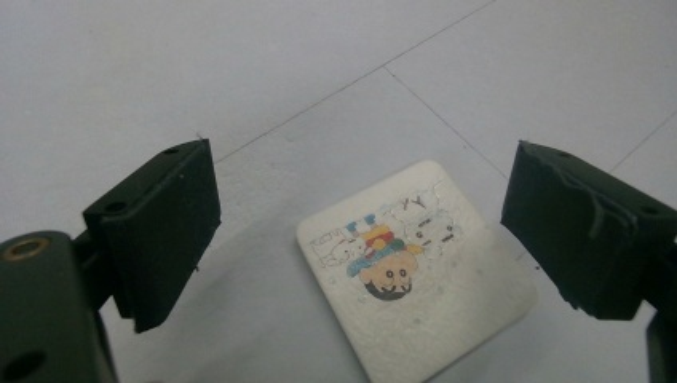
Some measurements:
Which lies at the greater depth: the spot at (551,342) or the spot at (79,75)?
the spot at (79,75)
distance camera the spot at (316,276)
10.9 centimetres
What's the extra depth of the spot at (554,110) beyond the spot at (620,221)?
8.3 centimetres
What is the distance between the camera and the spot at (149,40)?
15.9 centimetres
Is the spot at (34,123) in excess of 20 centimetres from the lens?
no
What is the true 3D distance from the spot at (620,221) to the spot at (554,110)?
10.0 centimetres
Not the pixel distance, the real one: how far is the spot at (149,40) from the spot at (79,75)?
3.3 centimetres
